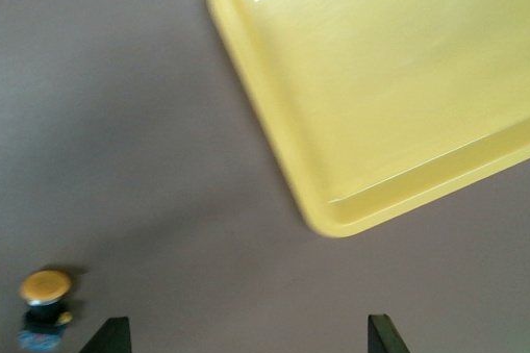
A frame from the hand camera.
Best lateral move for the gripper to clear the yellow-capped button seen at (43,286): right.
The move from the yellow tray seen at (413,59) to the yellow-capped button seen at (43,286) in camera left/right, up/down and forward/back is 33.7 cm left, 20.5 cm down and 1.9 cm forward.
